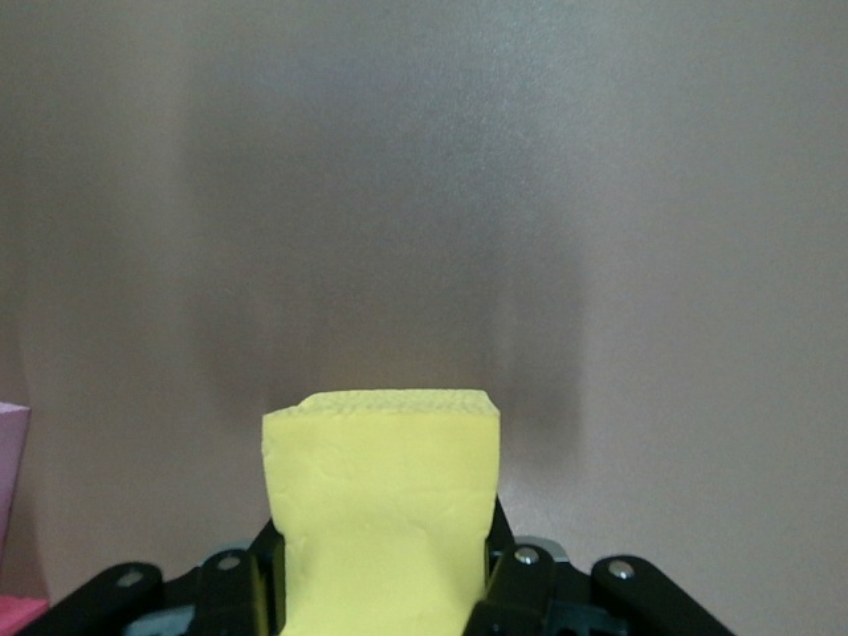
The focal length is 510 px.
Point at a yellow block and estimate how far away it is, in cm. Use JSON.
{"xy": [380, 477], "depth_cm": 12.3}
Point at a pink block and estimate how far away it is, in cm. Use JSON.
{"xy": [28, 612], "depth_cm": 17.7}
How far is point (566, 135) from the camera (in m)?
0.186
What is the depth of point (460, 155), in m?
0.188
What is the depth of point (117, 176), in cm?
19.3
